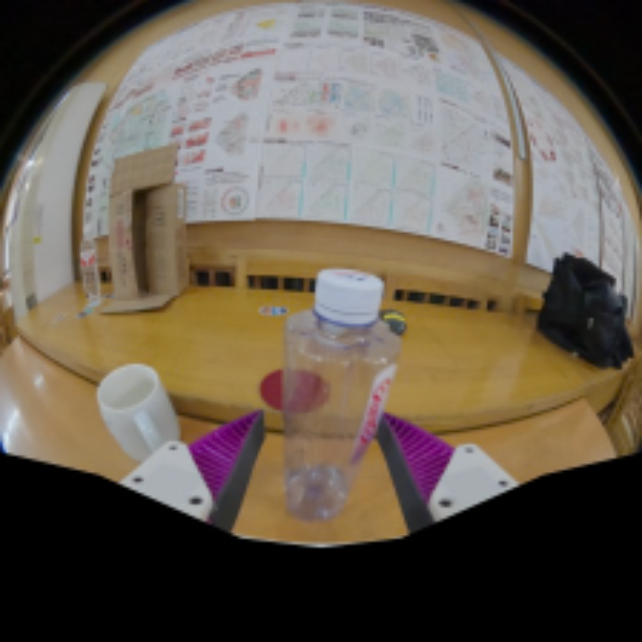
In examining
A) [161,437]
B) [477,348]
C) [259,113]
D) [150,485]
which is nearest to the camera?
[150,485]

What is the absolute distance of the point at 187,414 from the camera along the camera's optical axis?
0.942 feet

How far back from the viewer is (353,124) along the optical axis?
532 mm

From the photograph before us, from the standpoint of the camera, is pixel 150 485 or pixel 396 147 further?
pixel 396 147

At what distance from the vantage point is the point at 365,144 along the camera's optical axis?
55.6cm

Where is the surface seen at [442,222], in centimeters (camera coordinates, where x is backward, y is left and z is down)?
(-63.0, -35.4, -28.6)

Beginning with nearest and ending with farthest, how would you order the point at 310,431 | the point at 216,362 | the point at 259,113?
the point at 310,431, the point at 216,362, the point at 259,113

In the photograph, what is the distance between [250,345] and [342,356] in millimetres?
321

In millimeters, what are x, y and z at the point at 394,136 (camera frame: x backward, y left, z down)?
(-539, -204, -516)

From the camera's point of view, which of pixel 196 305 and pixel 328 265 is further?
pixel 328 265

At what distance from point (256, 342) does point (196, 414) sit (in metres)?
0.166

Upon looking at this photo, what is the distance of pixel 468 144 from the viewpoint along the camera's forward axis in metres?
0.521

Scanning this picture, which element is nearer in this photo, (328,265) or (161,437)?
(161,437)

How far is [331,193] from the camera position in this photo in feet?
2.020

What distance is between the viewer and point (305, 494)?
163 millimetres

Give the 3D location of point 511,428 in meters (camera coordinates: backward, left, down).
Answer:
(-0.296, -0.321, 0.183)

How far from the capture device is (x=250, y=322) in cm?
48.6

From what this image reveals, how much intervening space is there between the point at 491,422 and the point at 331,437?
332 millimetres

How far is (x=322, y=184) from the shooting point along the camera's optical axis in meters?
0.607

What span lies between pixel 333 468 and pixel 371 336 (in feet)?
0.308

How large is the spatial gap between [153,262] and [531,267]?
1.243 m

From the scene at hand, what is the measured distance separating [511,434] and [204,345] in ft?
1.767

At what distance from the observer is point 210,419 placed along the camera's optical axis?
291mm
